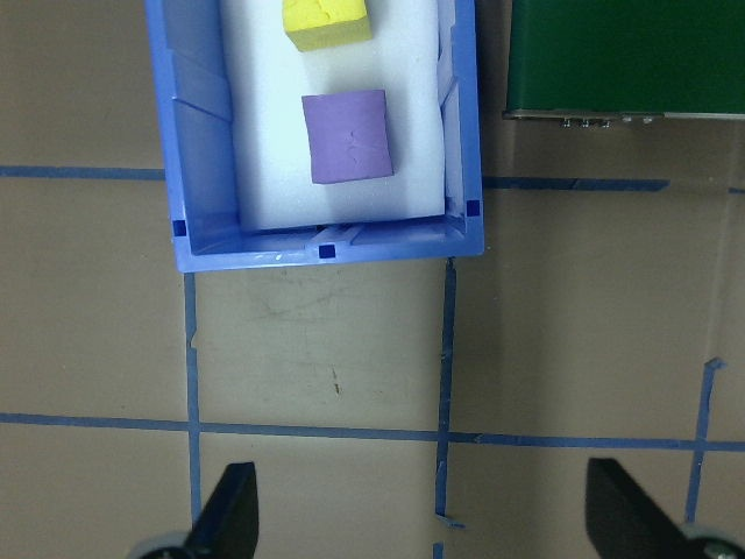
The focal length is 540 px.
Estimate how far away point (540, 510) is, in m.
0.524
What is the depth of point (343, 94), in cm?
37.7
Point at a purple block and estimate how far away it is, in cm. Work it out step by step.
Pixel: (347, 138)
Endpoints: (343, 93), (352, 181)
Apparent size = sqrt((352 - 343)^2 + (181 - 93)^2) = 88 px
True size ≈ 6.1 cm
Depth = focal length * true size / apparent size = 540 * 6.1 / 88 = 37.4 cm
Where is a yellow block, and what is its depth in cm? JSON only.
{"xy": [326, 20], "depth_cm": 37.2}
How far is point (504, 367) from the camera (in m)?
0.501
